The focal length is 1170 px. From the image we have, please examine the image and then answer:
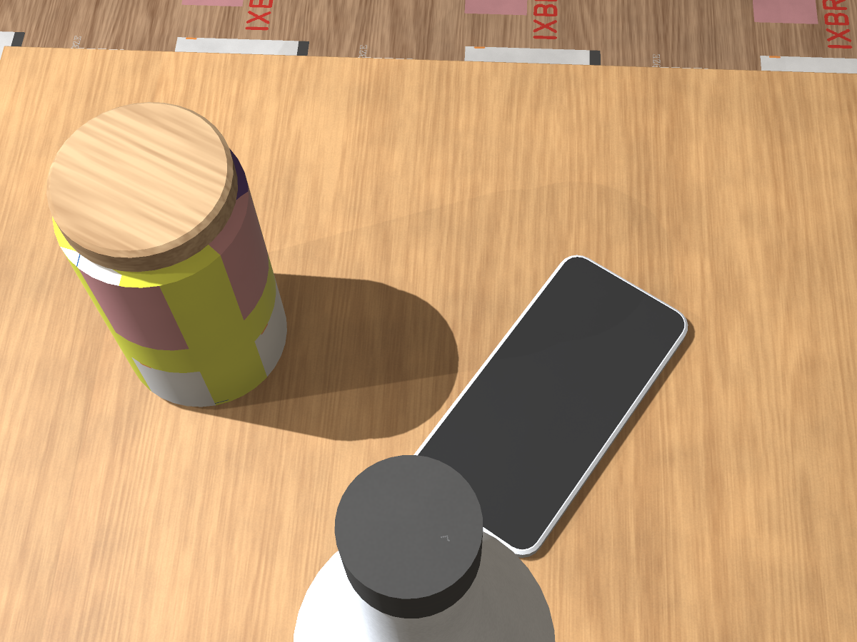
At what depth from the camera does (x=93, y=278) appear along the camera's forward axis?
0.47 meters

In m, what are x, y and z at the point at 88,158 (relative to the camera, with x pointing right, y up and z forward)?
(-0.135, 0.065, 0.467)

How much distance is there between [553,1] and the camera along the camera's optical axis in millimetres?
1499

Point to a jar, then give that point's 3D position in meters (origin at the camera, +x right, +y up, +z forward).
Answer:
(170,250), at (-0.099, 0.027, 0.450)

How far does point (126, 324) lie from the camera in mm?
498

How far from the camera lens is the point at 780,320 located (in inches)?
23.27

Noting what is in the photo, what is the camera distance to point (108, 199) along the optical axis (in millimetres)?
458

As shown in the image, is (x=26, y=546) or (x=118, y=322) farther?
(x=26, y=546)

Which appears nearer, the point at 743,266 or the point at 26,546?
the point at 26,546

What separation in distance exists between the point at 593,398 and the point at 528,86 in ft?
0.65

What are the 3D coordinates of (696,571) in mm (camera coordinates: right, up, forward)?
(122, -114, 534)

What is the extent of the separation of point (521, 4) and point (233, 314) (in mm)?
1087

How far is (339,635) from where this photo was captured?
303mm

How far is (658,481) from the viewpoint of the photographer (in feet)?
1.82

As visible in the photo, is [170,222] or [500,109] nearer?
[170,222]

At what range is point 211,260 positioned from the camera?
467 mm

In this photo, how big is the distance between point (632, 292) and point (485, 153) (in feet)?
0.38

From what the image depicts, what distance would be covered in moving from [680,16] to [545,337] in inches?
40.13
